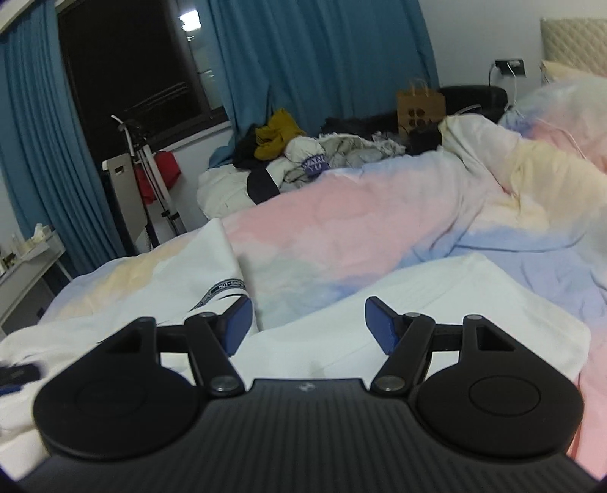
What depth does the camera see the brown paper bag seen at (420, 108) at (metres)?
1.395 m.
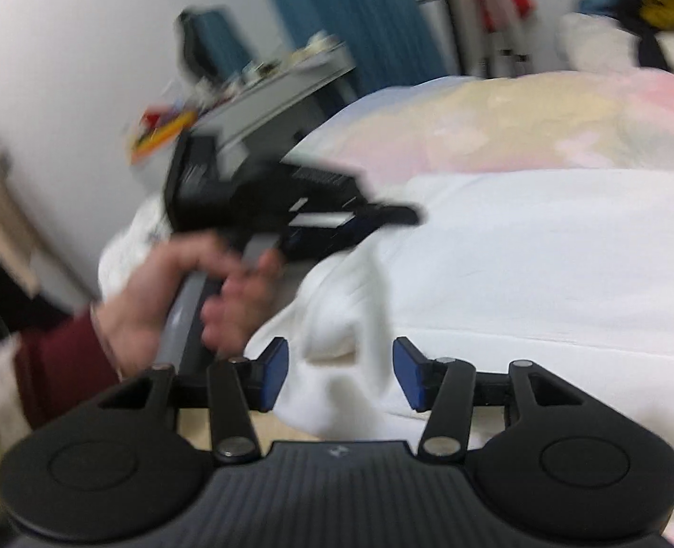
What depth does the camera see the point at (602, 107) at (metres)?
0.344 m.
